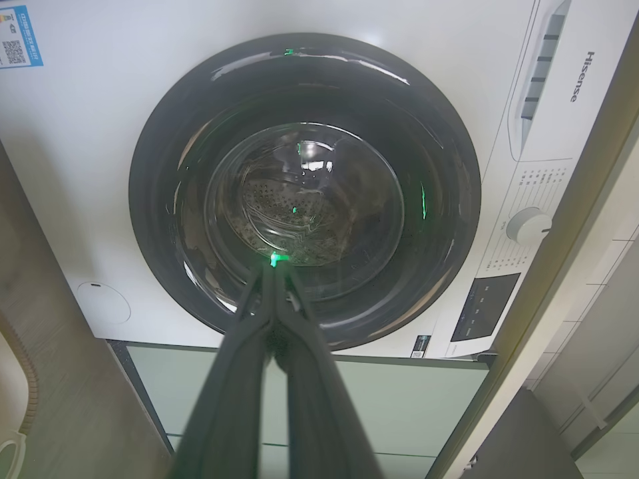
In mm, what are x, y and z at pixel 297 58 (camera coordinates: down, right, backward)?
(-194, -24, -343)

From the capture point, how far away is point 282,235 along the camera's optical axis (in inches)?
20.61

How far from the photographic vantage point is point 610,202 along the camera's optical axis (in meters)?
0.439

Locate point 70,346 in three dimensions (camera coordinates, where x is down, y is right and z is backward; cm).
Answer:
(22.2, -50.9, -61.2)

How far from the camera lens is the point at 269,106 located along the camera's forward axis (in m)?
0.385

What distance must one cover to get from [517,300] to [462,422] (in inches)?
15.59

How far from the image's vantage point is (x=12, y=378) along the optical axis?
0.350m

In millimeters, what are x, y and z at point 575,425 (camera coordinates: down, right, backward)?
(475, 649, -892)

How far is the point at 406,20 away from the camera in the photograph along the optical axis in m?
0.345

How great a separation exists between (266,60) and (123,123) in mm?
222

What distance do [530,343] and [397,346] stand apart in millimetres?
223

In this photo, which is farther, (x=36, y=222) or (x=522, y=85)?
(x=36, y=222)

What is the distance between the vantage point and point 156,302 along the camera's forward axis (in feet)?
1.962

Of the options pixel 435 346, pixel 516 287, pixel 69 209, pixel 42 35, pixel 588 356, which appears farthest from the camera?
pixel 588 356

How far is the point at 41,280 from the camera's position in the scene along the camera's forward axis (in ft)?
1.742

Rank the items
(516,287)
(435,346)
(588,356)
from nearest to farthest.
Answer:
(516,287), (435,346), (588,356)

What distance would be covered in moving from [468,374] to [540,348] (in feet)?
0.471

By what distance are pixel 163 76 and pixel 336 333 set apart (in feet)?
1.532

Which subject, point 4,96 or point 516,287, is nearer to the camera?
point 4,96

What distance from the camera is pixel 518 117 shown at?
15.75 inches

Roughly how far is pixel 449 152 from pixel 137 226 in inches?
16.93

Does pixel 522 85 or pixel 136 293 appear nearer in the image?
pixel 522 85

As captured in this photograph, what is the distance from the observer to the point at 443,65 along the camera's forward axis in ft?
1.210
